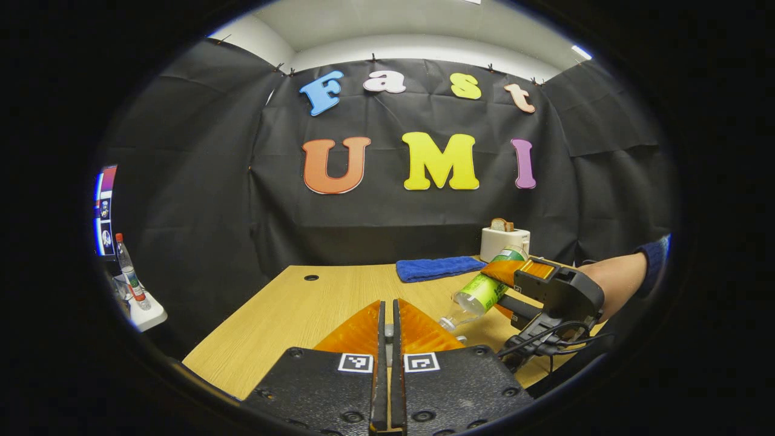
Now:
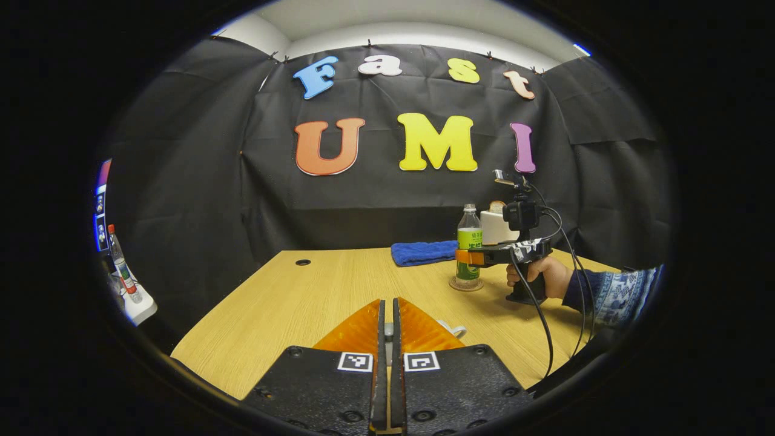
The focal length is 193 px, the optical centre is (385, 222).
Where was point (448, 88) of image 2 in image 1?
[450, 105]
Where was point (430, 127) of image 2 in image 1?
[434, 146]
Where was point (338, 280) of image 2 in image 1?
[346, 296]
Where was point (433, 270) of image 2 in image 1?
[436, 286]
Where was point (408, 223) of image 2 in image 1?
[412, 240]
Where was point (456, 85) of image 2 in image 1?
[459, 101]
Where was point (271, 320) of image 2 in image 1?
[284, 332]
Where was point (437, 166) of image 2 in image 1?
[440, 185]
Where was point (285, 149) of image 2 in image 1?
[293, 166]
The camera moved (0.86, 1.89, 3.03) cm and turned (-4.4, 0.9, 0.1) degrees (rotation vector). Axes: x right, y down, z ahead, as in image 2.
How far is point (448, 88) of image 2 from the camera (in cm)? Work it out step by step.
Same point in image 1: (450, 105)
Lens distortion: too large to triangulate
Depth by eye ≈ 66.9 cm
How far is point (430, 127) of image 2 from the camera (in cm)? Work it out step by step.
Same point in image 1: (434, 146)
Lens distortion: too large to triangulate
Depth by eye ≈ 69.4 cm
